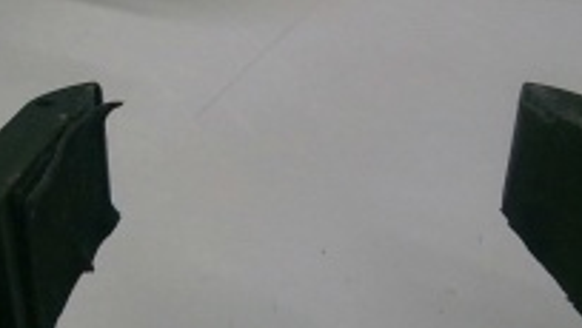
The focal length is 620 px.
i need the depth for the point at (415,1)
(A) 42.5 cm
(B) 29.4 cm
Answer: B
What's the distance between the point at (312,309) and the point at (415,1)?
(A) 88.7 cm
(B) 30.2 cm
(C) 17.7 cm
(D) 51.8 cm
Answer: C
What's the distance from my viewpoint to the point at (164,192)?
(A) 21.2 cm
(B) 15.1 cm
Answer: A
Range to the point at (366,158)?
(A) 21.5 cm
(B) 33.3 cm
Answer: A
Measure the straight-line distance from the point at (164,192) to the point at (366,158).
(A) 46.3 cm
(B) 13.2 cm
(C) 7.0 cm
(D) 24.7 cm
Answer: C
